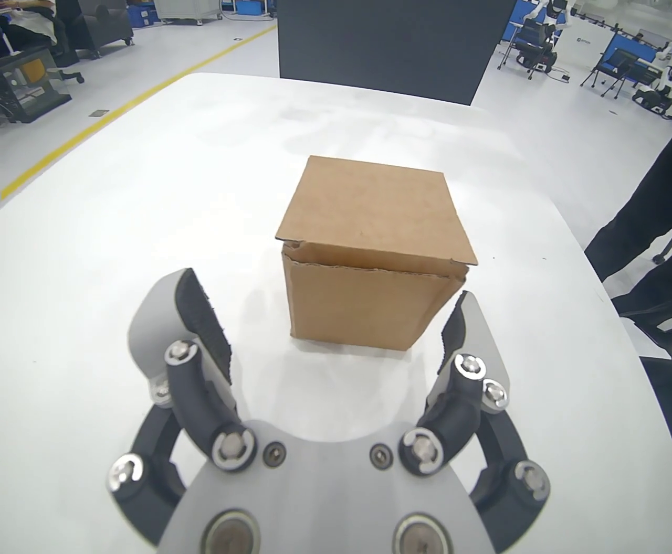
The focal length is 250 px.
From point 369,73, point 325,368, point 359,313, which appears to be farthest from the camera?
point 369,73

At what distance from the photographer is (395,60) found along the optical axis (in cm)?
81.6

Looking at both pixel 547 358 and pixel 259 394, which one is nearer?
pixel 259 394

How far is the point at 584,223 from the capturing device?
4.724 ft

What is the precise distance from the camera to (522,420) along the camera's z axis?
0.144 meters

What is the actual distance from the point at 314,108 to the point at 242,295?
0.355 m

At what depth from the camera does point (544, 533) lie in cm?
10.9

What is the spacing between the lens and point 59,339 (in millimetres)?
156

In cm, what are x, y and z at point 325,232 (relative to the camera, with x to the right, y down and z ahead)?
(-0.1, -2.0, 10.7)

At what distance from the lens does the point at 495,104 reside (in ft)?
8.496

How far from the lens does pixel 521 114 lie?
249.2 centimetres

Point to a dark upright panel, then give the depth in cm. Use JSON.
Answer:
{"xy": [384, 47], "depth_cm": 79.3}

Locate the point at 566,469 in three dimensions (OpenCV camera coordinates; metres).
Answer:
(0.136, 0.108, 0.127)

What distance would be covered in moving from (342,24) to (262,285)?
1018 mm

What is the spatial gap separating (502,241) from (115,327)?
0.334 meters

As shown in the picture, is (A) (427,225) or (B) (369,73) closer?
(A) (427,225)

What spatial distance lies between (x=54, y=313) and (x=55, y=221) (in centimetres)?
11.2

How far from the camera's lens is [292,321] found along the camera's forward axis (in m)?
0.152
